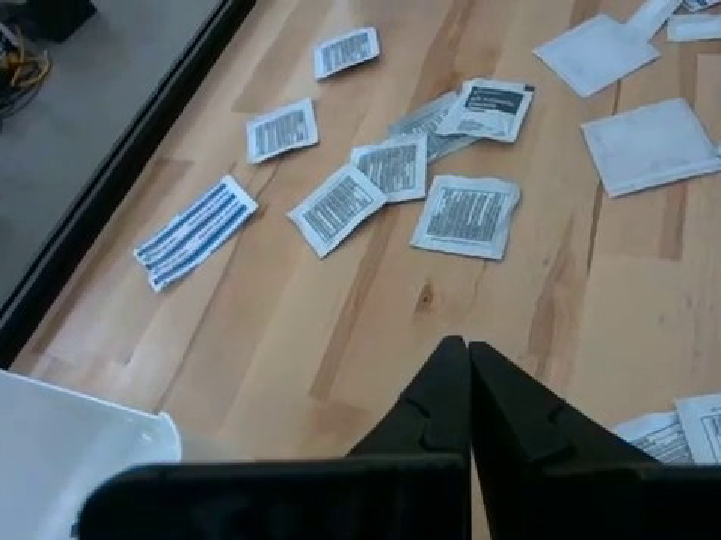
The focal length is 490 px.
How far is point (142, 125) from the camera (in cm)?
40.1
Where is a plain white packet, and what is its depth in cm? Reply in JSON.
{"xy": [650, 145], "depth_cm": 28.4}
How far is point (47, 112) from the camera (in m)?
2.180
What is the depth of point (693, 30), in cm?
32.0
